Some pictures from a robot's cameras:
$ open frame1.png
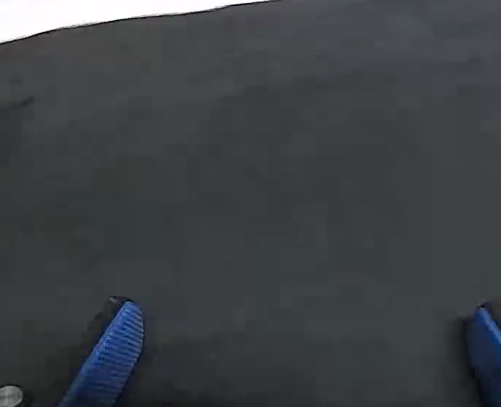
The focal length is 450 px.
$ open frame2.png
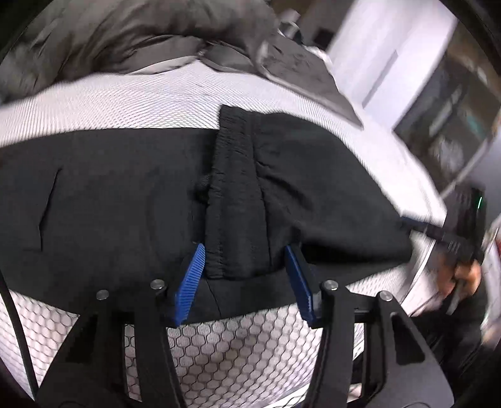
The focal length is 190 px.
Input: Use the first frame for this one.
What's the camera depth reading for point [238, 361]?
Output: 13.8 cm
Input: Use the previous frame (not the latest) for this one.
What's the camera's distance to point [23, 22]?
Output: 32.4 cm
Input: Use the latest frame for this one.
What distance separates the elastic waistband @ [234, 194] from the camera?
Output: 16.8 cm
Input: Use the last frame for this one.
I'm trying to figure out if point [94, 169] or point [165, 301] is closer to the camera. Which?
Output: Point [165, 301]
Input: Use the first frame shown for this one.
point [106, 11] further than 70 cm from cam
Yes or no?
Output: No
